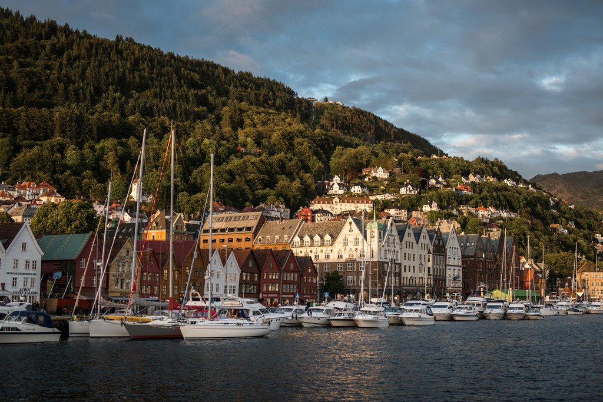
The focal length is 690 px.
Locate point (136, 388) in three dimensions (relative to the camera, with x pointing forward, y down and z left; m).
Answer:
(39.03, 10.52, 9.28)

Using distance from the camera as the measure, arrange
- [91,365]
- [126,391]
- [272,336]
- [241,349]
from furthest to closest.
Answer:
[272,336], [241,349], [91,365], [126,391]

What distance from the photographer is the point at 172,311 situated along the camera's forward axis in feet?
223

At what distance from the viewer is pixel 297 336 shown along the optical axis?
73.9 m

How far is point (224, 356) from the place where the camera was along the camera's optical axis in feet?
175

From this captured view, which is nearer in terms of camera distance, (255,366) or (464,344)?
(255,366)

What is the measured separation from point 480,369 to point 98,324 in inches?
1382

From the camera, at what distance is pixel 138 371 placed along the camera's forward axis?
44688 millimetres

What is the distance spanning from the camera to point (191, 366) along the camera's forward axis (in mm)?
47281

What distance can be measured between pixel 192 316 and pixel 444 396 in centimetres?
3632

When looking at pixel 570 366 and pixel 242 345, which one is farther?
pixel 242 345

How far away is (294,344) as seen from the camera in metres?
64.8

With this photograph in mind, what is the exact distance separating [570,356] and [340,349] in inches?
761

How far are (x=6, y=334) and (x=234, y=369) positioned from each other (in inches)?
883

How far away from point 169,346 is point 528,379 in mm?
29638

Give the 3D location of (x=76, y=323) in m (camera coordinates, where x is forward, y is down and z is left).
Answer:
(65.19, 11.49, 21.08)

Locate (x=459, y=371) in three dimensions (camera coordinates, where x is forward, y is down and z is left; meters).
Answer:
(48.44, 11.87, -11.02)

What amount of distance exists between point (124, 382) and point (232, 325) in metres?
25.7

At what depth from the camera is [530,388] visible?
41531 millimetres

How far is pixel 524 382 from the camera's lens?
1730 inches

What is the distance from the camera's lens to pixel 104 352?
54.1 m

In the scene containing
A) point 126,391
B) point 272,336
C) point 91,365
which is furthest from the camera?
point 272,336

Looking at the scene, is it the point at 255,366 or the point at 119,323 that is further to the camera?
the point at 119,323
